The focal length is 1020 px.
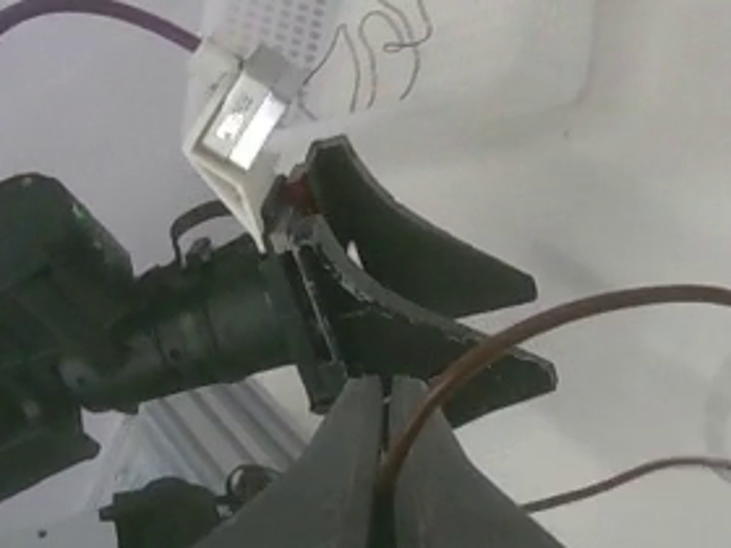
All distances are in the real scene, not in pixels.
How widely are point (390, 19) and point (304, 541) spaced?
0.740m

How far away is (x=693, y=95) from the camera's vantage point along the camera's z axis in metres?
0.567

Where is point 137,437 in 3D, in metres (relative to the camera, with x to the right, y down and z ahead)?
(-0.210, 0.150, 0.944)

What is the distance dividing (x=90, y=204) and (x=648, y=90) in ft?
1.595

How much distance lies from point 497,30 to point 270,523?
644 millimetres

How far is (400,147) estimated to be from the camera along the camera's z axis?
73.2 cm

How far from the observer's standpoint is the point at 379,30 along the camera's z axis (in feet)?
2.610

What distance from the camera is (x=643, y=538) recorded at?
1.718 feet

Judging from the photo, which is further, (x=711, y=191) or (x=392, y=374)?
(x=711, y=191)

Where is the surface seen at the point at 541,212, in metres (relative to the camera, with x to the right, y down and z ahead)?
(0.110, -0.038, 0.631)

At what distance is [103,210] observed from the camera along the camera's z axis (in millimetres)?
875

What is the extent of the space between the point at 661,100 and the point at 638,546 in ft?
0.820

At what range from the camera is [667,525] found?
1.690 ft

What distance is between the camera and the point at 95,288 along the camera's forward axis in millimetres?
402

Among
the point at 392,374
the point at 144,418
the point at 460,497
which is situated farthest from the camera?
the point at 144,418

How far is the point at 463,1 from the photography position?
0.728 m

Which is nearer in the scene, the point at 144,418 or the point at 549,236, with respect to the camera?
the point at 549,236
